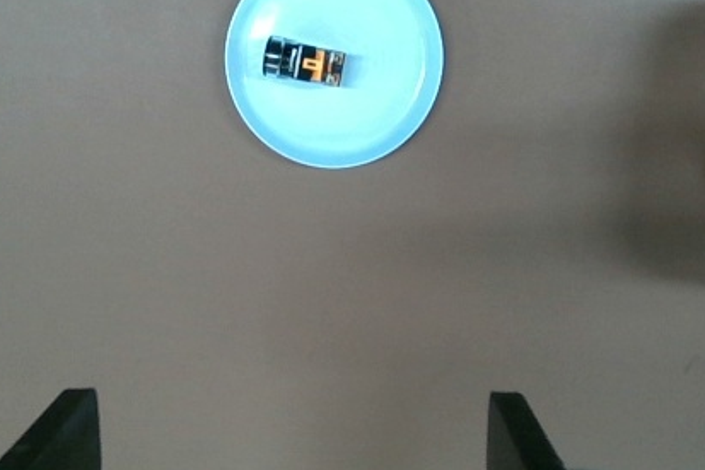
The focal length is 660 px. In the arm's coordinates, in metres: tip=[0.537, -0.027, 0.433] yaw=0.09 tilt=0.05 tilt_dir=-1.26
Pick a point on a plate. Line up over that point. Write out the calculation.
Plate: at (383, 120)
Where the gripper would land: (318, 180)
Offset right in the picture: about 0.058 m
Offset up in the picture: about 0.054 m
Picture right, in the arm's axes = (cos(yaw), sin(yaw)) = (cos(0.09), sin(0.09)) = (0.996, 0.090)
Picture up, in the arm's axes = (-sin(yaw), cos(yaw)) = (-0.090, 0.996)
Move = offset right * picture right + offset up * picture up = 0.058 * (0.996, 0.090) + 0.054 * (-0.090, 0.996) = (0.053, 0.059) m
Goal = tip + move = (0.537, -0.027) + (0.053, 0.059) = (0.590, 0.032) m
Length of the move = sqrt(0.053^2 + 0.059^2) = 0.079 m
Lined up before moving (within 0.02 m)? 0.079 >= 0.02, so no
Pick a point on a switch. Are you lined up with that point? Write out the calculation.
Switch: at (304, 64)
Where the gripper would land: (318, 180)
Offset right in the picture: about -0.009 m
Offset up in the picture: about 0.103 m
Picture right, in the arm's axes = (cos(yaw), sin(yaw)) = (cos(0.09), sin(0.09)) = (0.996, 0.090)
Picture up, in the arm's axes = (-sin(yaw), cos(yaw)) = (-0.090, 0.996)
Move = offset right * picture right + offset up * picture up = -0.009 * (0.996, 0.090) + 0.103 * (-0.090, 0.996) = (-0.018, 0.102) m
Goal = tip + move = (0.537, -0.027) + (-0.018, 0.102) = (0.519, 0.075) m
Length of the move = sqrt((-0.018)^2 + 0.102^2) = 0.104 m
Lined up (within 0.02 m)? 0.104 >= 0.02, so no
